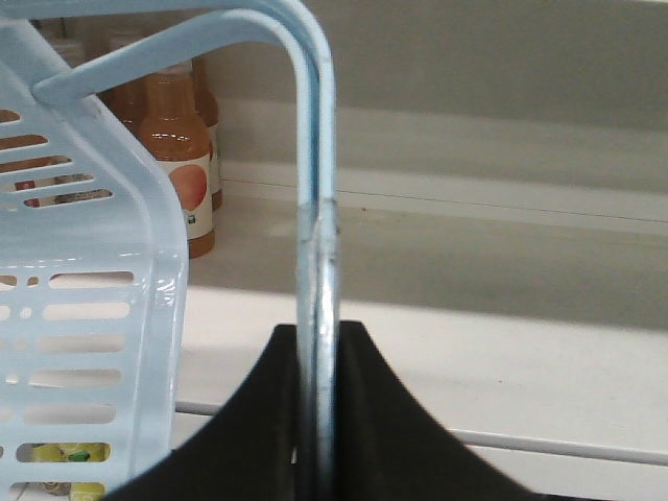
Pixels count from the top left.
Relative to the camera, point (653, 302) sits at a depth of 49 cm.
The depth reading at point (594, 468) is 33 cm.
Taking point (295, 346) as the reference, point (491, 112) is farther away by 48 cm.
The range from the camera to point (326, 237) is 11 cm.
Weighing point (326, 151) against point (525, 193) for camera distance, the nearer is point (326, 151).
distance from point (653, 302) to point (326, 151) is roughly 50 cm
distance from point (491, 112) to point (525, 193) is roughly 11 cm
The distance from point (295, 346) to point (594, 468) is 32 cm.
